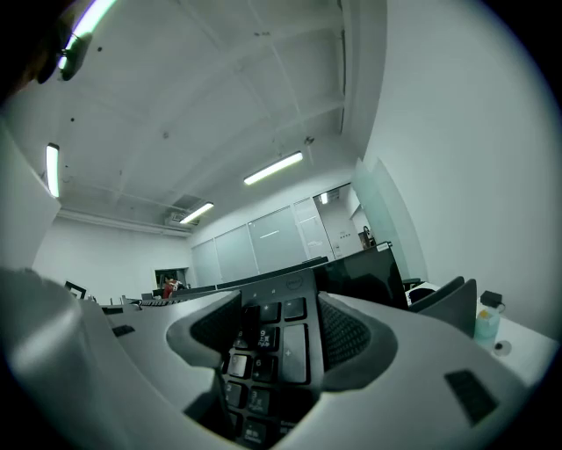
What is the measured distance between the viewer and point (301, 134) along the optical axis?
95.28 inches

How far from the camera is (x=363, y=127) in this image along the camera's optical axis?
5.607ft

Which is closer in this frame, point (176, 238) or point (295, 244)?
point (295, 244)

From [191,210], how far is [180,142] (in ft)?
6.642

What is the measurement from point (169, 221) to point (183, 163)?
1.836 meters

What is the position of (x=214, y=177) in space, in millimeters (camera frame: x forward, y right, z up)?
(2974, -1629, 1214)

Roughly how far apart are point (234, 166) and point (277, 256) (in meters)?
2.273

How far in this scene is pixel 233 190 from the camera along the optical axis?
11.204 ft

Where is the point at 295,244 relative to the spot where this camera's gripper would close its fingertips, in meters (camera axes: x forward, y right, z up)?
(2.593, 0.315, -0.315)

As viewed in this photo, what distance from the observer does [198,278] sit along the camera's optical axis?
3501 millimetres

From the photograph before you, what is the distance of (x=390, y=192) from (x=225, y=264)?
3.769m

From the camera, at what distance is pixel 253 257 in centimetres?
298.5

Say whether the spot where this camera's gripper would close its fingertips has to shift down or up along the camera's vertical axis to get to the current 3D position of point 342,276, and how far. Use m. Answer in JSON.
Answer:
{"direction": "down", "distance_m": 0.036}

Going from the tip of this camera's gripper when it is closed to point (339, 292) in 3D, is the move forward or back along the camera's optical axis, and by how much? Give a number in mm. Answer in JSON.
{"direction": "forward", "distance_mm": 104}

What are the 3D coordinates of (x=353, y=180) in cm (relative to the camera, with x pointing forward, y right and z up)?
(229.3, 140.7, 89.5)

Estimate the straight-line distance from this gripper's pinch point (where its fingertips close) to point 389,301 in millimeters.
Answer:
222

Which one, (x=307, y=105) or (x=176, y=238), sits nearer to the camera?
(x=307, y=105)

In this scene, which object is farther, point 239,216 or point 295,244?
point 239,216

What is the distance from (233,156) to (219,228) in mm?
1938

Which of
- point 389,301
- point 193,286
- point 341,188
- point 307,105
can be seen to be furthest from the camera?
point 193,286

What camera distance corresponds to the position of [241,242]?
3161mm

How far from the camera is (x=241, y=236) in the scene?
3180 millimetres

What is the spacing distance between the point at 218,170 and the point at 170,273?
11.075 ft

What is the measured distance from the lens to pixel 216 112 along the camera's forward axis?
5.122 ft

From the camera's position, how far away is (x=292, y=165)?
115.88 inches

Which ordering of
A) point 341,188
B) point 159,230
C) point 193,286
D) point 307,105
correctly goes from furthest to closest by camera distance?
point 193,286
point 159,230
point 341,188
point 307,105

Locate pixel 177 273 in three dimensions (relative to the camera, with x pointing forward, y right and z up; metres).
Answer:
(3.432, -3.233, -1.474)
